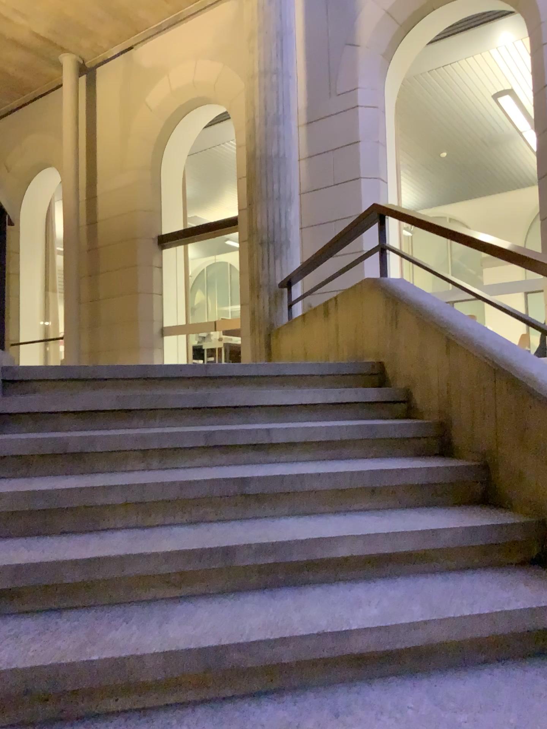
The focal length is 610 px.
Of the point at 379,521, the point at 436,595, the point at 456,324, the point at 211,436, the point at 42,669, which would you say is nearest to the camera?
the point at 42,669

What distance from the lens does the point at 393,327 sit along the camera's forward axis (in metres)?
3.23

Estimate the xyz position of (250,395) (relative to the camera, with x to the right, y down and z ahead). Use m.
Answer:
(-0.11, 0.19, 3.00)

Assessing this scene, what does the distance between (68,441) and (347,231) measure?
2484 mm

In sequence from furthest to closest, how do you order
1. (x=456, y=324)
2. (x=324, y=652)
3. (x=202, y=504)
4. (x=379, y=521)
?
(x=456, y=324)
(x=202, y=504)
(x=379, y=521)
(x=324, y=652)

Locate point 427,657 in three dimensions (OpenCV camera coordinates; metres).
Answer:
(0.42, 0.81, 1.63)

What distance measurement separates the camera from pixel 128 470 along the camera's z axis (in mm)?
2240

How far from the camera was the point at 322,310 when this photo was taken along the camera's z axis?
442 centimetres

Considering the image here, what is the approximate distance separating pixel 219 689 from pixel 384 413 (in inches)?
65.2

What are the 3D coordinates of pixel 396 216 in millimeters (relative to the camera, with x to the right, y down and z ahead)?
(661, -749, 3248)

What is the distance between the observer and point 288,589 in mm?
1794

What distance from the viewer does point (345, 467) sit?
2.36 meters

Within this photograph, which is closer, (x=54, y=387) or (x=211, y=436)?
(x=211, y=436)

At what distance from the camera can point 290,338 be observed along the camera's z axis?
4844 millimetres

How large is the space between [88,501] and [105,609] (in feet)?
1.53

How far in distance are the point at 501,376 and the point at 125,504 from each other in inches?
57.0

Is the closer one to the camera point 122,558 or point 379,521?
point 122,558

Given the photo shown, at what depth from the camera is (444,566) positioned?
1.95 meters

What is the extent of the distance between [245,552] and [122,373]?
5.08 ft

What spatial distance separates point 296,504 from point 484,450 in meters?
0.79

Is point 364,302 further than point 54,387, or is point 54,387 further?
point 364,302

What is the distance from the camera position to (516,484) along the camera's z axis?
2.19 meters

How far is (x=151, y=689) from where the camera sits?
1471 millimetres
